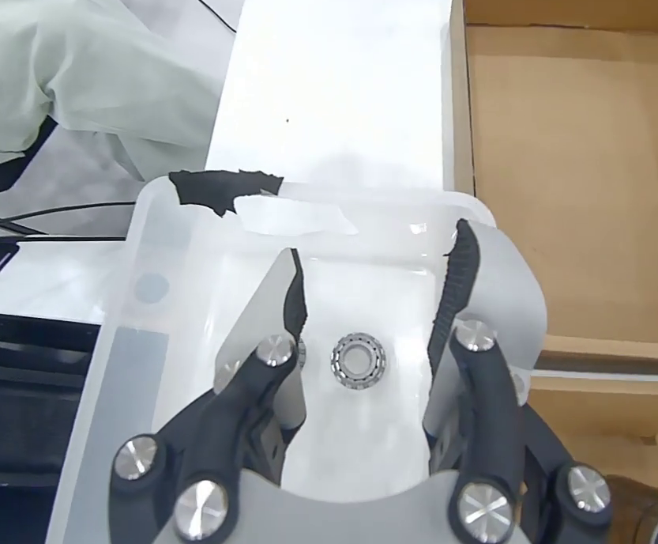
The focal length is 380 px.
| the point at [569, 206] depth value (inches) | 10.7 |
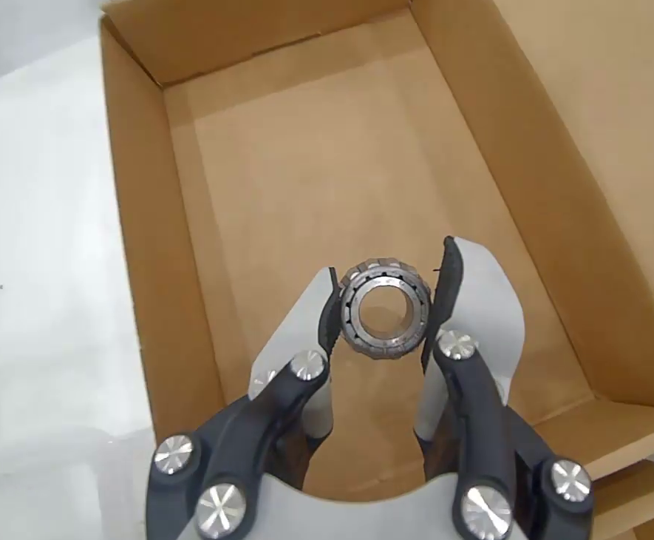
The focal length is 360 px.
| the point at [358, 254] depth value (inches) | 8.6 |
